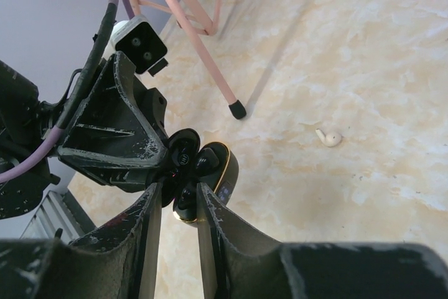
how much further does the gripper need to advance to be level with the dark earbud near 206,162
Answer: 1.8 centimetres.
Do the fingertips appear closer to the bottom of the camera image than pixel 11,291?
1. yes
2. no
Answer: 2
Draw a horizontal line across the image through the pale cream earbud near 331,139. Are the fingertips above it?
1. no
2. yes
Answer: 1
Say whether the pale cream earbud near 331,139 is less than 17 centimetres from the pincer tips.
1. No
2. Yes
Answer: 1
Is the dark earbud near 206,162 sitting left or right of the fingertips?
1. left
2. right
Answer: 2
